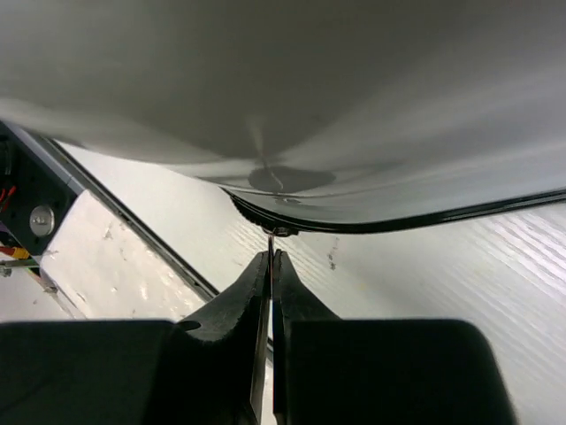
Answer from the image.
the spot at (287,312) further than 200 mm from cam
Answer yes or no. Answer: no
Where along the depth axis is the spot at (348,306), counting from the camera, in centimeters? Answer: The spot at (348,306) sits about 22.8 cm away.
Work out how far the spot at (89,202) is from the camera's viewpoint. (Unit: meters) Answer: Maybe 0.310 m.
